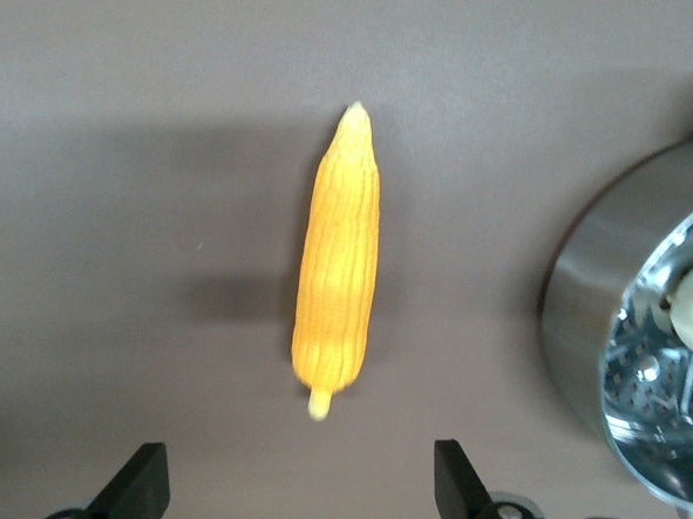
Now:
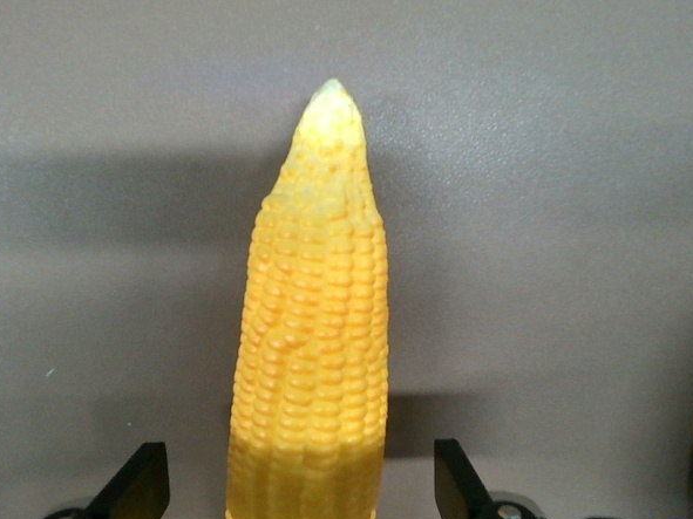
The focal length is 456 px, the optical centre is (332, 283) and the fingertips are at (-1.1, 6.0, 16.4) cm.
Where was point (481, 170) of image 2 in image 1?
[429, 144]
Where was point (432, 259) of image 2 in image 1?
[403, 190]
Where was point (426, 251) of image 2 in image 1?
[400, 186]
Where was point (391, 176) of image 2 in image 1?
[383, 146]
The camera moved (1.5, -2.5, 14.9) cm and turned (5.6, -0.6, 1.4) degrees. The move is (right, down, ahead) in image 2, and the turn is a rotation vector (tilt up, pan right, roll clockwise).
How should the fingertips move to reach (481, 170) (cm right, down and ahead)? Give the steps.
Same point in image 1: (429, 144)
Lens distortion: small
Corrected for the turn = (429, 144) rotated by (-5.6, 0.6, -1.4) degrees = (429, 189)
Parallax in x = 429 - 481 = -52 px
Pixels from centre = 429 - 332 = 97 px
Depth = (focal length * move right - pixels from centre * move ahead) / parallax = (456 * 1.5 - 97 * 14.9) / (-52) = (684 - 1445.3) / (-52) = -761.3 / (-52) = 14.6 cm
Right of the camera = (x - centre x) * depth / focal length = (481 - 332) * 14.6 / 456 = 4.8 cm
Down from the camera = (y - centre y) * depth / focal length = (170 - 283) * 14.6 / 456 = -3.6 cm
Offset = (right, down, depth) - fingertips = (4.8, -3.6, 14.6) - (-1.1, 6.0, 16.4) = (5.9, -9.6, -1.8) cm
Is that point where the fingertips would close? no
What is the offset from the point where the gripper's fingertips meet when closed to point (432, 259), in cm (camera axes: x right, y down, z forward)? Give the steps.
Same point in image 1: (403, 190)
Lens distortion: small
Corrected for the turn = (403, 190) rotated by (-5.6, 0.6, -1.4) degrees = (405, 234)
Parallax in x = 405 - 432 = -27 px
Pixels from centre = 405 - 332 = 73 px
Depth = (focal length * move right - pixels from centre * move ahead) / parallax = (456 * 1.5 - 73 * 14.9) / (-27) = (684 - 1087.7) / (-27) = -403.7 / (-27) = 15.0 cm
Right of the camera = (x - centre x) * depth / focal length = (432 - 332) * 15.0 / 456 = 3.3 cm
Down from the camera = (y - centre y) * depth / focal length = (259 - 283) * 15.0 / 456 = -0.8 cm
Offset = (right, down, depth) - fingertips = (3.3, -0.8, 15.0) - (-1.1, 6.0, 16.4) = (4.4, -6.8, -1.4) cm
Is that point where the fingertips would close? no
